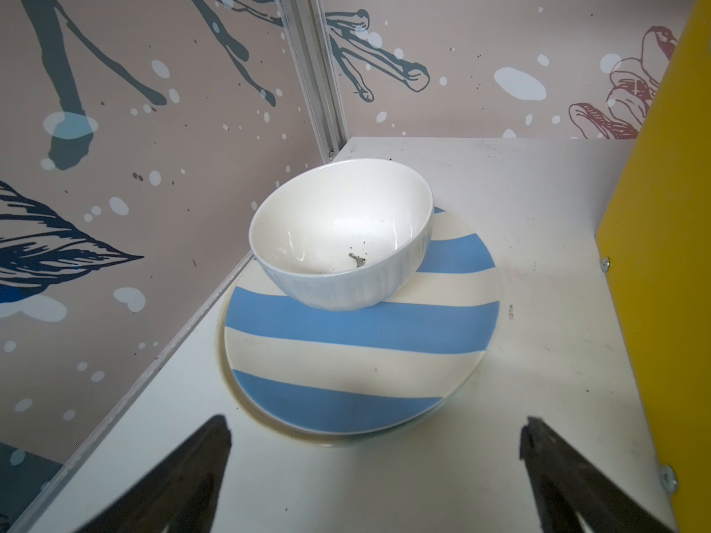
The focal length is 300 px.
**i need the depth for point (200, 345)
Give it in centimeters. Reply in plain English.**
It's roughly 24.4 cm from the lens.

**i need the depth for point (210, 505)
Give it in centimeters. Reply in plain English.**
It's roughly 8.9 cm from the lens.

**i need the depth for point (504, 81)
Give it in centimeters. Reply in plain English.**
It's roughly 35.3 cm from the lens.

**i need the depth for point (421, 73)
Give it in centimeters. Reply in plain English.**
It's roughly 39.0 cm from the lens.

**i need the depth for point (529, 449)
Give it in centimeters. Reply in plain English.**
It's roughly 8.9 cm from the lens.

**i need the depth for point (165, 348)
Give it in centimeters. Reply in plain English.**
It's roughly 31.6 cm from the lens.

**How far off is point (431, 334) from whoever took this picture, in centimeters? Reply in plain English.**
Roughly 19.4 cm.

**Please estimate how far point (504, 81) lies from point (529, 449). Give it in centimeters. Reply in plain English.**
The distance is about 39.9 cm.

